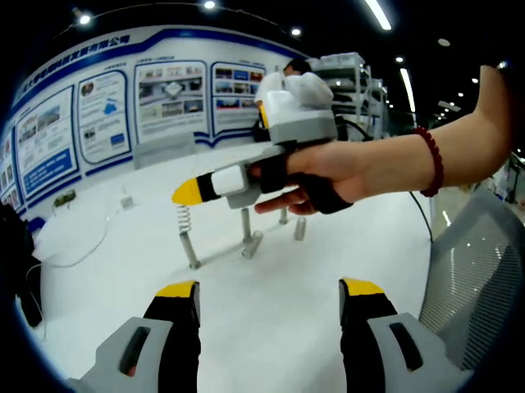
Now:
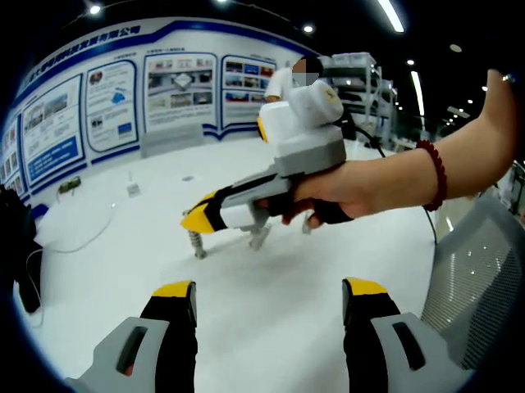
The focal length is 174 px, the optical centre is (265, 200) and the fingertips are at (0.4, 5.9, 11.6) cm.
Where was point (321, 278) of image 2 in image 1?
[317, 281]
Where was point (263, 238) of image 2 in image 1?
[256, 245]
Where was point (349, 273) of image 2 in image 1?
[346, 273]
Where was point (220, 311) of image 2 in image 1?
[218, 317]
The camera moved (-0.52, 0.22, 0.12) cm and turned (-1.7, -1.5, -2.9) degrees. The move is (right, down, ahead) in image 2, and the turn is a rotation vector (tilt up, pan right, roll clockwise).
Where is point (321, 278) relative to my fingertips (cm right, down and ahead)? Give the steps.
Match in image 1: (317, 281)
Lens distortion: too large to triangulate
Estimated depth ≈ 19.0 cm
Right of the camera ≈ 6.8 cm
Down from the camera ≈ 9.6 cm
Offset = (right, down, depth) - fingertips = (6.8, 9.6, 19.0) - (0.4, 5.9, 11.6) = (6.4, 3.7, 7.4) cm
Would the fingertips close on that exact spot? no
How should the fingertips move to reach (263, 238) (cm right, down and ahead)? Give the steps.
Match in image 1: (256, 245)
Lens distortion: small
Without the rotation = (256, 245) rotated by (1.7, 1.5, 2.9) degrees = (258, 239)
Parallax in x = 258 - 263 = -5 px, too small to triangulate
Estimated depth ≈ 26.0 cm
Right of the camera = (x - centre x) * depth / focal length = (263 - 265) * 26.0 / 174 = -0.3 cm
Down from the camera = (y - centre y) * depth / focal length = (238 - 200) * 26.0 / 174 = 5.7 cm
Offset = (right, down, depth) - fingertips = (-0.3, 5.7, 26.0) - (0.4, 5.9, 11.6) = (-0.7, -0.2, 14.4) cm
Would the fingertips close on that exact spot? no
